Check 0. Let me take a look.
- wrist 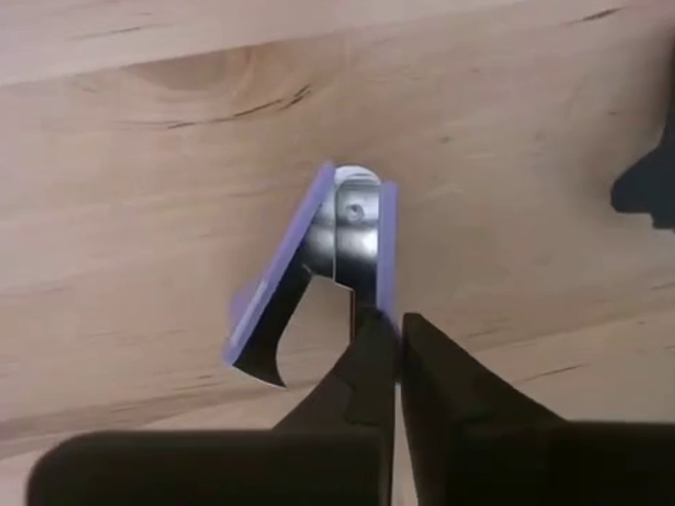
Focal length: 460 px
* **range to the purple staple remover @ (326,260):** 109 mm
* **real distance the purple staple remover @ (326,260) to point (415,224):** 28 mm
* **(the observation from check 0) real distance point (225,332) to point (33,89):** 72 mm
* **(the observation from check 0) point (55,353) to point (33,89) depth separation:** 20 mm
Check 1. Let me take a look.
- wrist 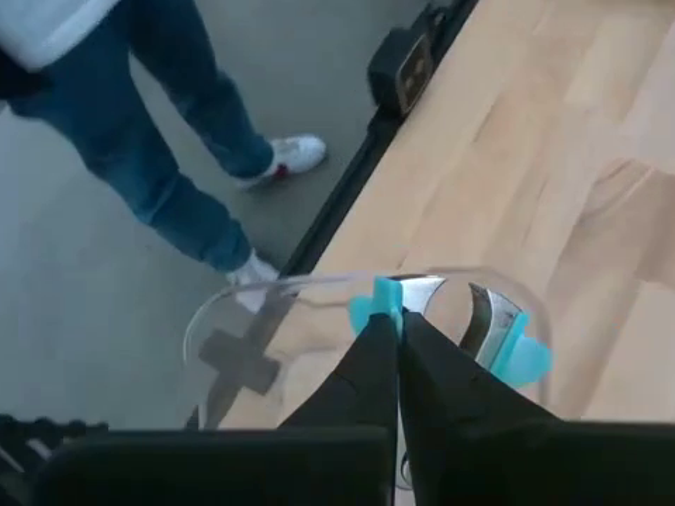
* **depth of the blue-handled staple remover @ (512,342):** 126 mm
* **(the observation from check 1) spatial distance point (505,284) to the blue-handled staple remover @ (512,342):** 189 mm
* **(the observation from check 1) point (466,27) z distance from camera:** 391 mm
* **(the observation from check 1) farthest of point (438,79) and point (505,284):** point (438,79)
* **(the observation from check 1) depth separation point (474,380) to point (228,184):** 1348 mm
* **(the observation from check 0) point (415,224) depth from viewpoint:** 120 mm
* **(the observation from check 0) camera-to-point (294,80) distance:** 106 mm
